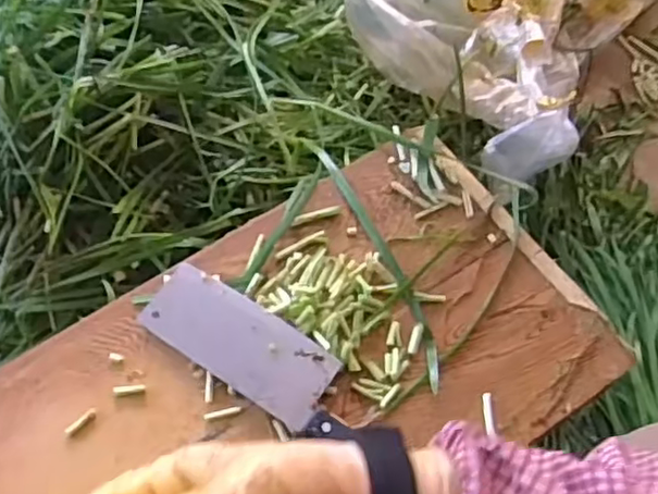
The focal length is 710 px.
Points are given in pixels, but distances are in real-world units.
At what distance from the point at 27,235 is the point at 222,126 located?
0.767ft

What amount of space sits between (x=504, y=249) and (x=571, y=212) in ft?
1.147

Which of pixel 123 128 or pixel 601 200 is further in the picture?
pixel 601 200

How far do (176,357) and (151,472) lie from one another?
34.1 cm

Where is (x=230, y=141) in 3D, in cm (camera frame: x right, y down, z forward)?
(-11.0, -11.4, 77.3)

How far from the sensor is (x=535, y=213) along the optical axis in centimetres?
93.3

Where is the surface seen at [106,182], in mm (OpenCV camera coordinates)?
(-230, -66, 720)

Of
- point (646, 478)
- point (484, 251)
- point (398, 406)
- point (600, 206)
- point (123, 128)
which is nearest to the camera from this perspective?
point (646, 478)

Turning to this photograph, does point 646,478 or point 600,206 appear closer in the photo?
point 646,478

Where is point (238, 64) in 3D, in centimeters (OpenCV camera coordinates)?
(-10.4, -20.6, 80.4)

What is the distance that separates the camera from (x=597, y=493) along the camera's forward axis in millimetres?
287

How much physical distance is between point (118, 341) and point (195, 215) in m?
0.186

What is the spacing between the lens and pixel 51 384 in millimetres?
601

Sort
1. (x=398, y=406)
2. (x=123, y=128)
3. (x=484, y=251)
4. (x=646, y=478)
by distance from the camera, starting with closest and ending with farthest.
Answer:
(x=646, y=478) → (x=398, y=406) → (x=484, y=251) → (x=123, y=128)

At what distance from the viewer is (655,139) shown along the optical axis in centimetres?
106.6

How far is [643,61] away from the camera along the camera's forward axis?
1.136 meters

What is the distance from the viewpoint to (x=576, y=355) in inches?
24.38

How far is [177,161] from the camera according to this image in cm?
75.5

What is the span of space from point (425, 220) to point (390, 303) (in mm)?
95

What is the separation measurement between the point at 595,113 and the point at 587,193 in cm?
14.0

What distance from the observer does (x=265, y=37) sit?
34.63 inches

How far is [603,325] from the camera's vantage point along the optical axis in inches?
24.99

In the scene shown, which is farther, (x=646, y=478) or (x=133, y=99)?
(x=133, y=99)
